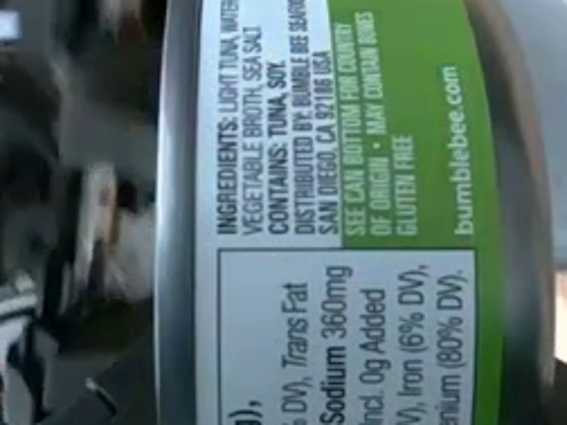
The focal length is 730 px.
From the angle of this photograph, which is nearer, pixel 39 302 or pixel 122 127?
pixel 122 127

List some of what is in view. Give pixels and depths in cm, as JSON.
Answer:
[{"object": "green-labelled tin", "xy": [331, 243], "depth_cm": 6.6}]

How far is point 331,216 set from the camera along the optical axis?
0.219ft

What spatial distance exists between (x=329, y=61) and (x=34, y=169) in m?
0.17

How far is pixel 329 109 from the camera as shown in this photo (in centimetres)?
7.1

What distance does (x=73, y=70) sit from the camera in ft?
0.60

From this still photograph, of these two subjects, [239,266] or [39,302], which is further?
[39,302]

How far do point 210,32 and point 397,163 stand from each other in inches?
0.91

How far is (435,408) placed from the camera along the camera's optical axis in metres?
0.07

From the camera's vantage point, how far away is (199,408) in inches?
2.55

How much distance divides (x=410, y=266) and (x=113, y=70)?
141 millimetres

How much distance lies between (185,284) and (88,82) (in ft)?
0.44

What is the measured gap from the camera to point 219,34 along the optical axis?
74 mm

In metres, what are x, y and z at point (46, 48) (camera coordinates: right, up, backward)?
(-0.062, 0.043, -0.187)

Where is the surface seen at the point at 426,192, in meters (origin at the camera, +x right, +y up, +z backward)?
(0.013, 0.002, -0.069)

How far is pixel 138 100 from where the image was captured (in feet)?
0.64

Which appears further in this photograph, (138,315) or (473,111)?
(138,315)

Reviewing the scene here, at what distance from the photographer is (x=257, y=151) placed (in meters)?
0.07
